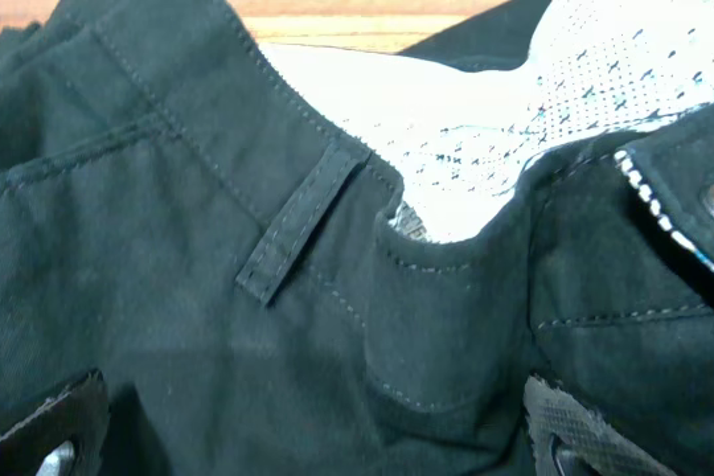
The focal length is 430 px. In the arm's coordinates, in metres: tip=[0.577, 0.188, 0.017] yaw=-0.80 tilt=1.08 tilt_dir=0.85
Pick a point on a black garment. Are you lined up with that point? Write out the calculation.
Black garment: pixel (147, 237)
Spot straight below the gripper: (319, 399)
Offset right in the image ≈ -0.044 m
Offset up in the image ≈ 0.038 m
Image right, in the arm's axes = (cos(yaw), sin(yaw)) = (cos(-0.80), sin(-0.80)) = (0.697, -0.717)
Image up, in the arm's axes = (-sin(yaw), cos(yaw)) = (0.717, 0.697)
Move = offset right * image right + offset up * image up = -0.044 * (0.697, -0.717) + 0.038 * (0.717, 0.697) = (-0.003, 0.058) m
New position = tip + move = (0.577, 0.188) + (-0.003, 0.058) = (0.574, 0.246) m
Length of the move = sqrt((-0.003)^2 + 0.058^2) = 0.058 m
Lined up (within 0.02 m)? 0.058 >= 0.02, so no
